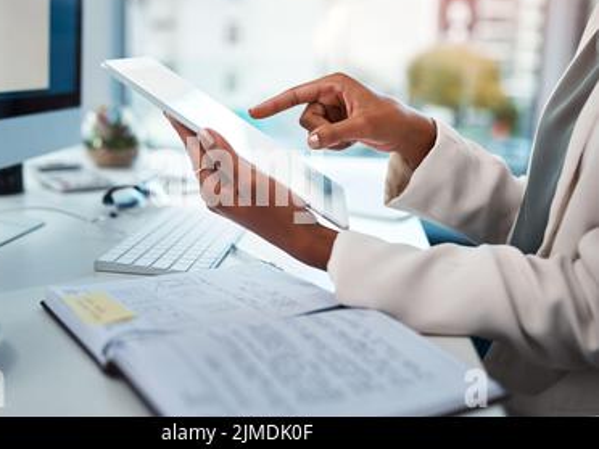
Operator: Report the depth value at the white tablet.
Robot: About 40.3 in from the camera.
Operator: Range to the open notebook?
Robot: About 30.3 in.
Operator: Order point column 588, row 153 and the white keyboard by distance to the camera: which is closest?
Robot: point column 588, row 153
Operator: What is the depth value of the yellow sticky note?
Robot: Roughly 32.7 in from the viewpoint.
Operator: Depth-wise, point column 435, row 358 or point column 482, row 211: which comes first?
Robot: That would be point column 435, row 358.
